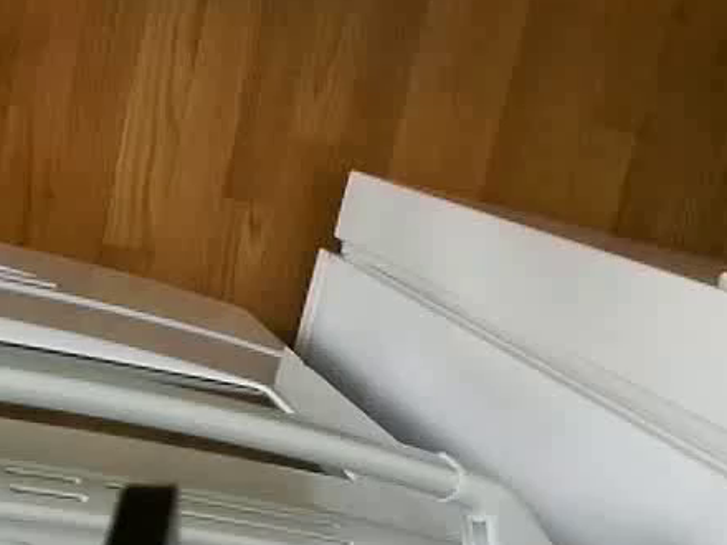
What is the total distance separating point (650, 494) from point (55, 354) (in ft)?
1.268

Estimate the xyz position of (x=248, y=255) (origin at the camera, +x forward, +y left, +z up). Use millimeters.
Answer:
(1315, 125, 18)

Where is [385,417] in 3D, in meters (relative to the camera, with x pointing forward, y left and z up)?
(1.048, -0.019, -0.126)

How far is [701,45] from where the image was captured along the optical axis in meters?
1.457

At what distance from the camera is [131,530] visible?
137 mm

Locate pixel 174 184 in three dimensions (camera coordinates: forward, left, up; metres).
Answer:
(1.274, 0.199, 0.091)

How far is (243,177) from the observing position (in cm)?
130.0

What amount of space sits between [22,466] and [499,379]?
44.3 cm

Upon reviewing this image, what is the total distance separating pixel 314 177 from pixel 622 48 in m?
0.384

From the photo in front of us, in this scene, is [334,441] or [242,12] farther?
[242,12]

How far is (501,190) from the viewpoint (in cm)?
140.4

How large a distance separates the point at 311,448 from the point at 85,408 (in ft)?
0.344

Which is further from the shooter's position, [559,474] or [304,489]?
[559,474]

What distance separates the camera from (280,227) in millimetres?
1322

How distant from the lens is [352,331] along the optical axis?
3.881 feet

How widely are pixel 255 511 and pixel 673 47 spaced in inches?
41.84

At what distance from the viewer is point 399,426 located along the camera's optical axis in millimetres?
1013

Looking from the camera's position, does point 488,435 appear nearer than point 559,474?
No

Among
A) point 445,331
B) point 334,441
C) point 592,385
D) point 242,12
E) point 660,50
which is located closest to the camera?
point 334,441

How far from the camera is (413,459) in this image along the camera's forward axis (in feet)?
1.762

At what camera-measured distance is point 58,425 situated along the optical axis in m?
0.629

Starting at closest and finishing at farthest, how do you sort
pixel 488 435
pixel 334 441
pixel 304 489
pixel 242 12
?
pixel 334 441 < pixel 304 489 < pixel 488 435 < pixel 242 12

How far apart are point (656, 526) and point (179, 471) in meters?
0.269
